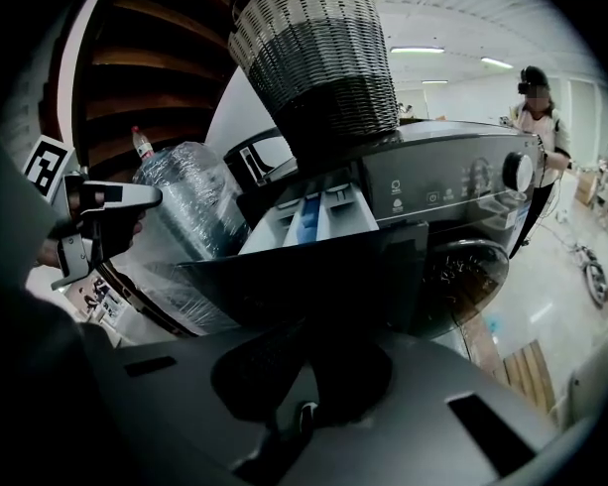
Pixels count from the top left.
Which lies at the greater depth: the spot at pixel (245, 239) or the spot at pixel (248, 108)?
spot at pixel (248, 108)
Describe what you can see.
A dark washing machine with its detergent drawer pulled open has a woven basket on top, with a gripper and a plastic-wrapped object to the left, a staircase behind, and a person standing on the right.
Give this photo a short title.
Washing Machine with Open Drawer
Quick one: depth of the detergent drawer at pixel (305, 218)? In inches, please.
8.4
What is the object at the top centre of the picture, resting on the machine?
A woven basket
